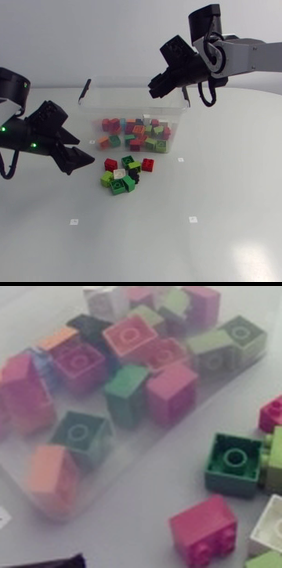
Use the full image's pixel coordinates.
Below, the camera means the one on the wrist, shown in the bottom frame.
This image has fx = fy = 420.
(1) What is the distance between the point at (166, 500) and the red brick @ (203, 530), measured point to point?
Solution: Approximately 54 millimetres.
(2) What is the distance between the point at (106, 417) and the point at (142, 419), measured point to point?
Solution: Approximately 36 millimetres.
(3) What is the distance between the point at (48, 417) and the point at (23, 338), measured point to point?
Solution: Approximately 49 millimetres.
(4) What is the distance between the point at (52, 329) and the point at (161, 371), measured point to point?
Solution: Approximately 92 millimetres.
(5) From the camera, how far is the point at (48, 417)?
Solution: Approximately 195 millimetres.
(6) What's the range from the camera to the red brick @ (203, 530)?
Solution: I'd estimate 209 millimetres.
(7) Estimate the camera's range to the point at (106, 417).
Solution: 228 millimetres.
